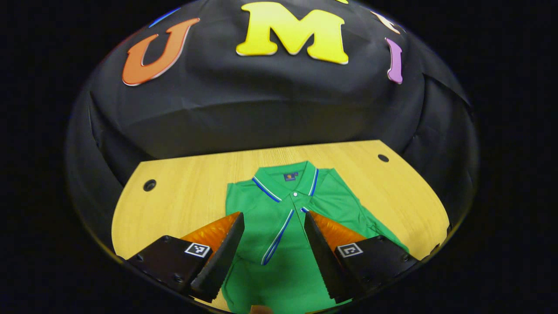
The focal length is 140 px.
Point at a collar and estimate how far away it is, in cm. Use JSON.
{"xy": [273, 189], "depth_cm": 32.6}
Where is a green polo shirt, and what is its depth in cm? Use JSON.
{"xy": [276, 238], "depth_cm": 22.2}
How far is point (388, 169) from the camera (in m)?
0.398
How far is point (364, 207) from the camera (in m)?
0.265
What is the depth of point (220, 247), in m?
0.075
